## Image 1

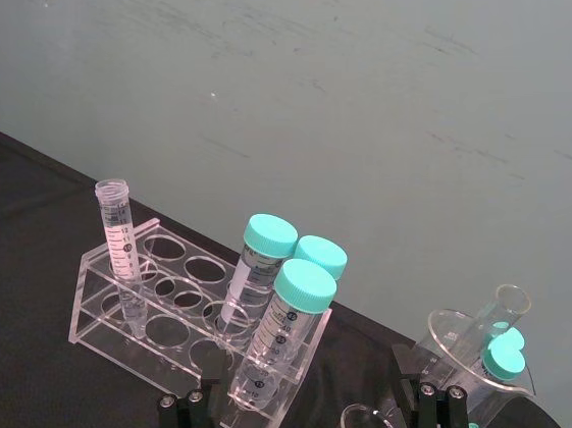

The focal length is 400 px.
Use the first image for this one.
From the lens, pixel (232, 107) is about 76.3 cm away.
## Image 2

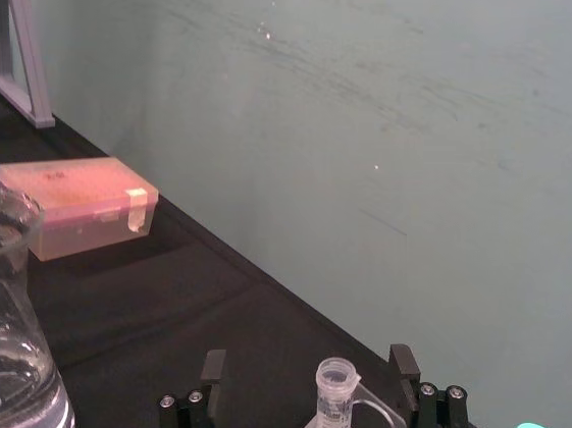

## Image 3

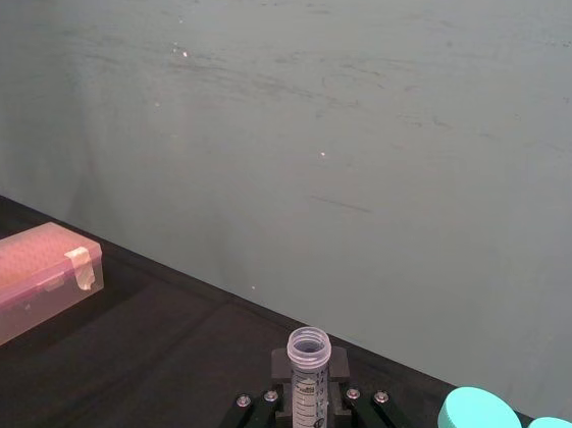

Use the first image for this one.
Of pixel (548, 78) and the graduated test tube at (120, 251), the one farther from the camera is pixel (548, 78).
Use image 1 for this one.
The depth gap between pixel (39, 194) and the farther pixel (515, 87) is 18.5 cm.
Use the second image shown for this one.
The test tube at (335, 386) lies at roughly 17.3 cm from the camera.
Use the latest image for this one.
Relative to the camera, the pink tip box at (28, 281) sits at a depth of 35.6 cm.
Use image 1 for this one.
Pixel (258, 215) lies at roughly 26.6 cm from the camera.
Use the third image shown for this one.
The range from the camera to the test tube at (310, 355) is 14.6 cm.
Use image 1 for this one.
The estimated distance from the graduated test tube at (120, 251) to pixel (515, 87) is 61.2 cm.
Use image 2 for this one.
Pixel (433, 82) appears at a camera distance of 62.7 cm.
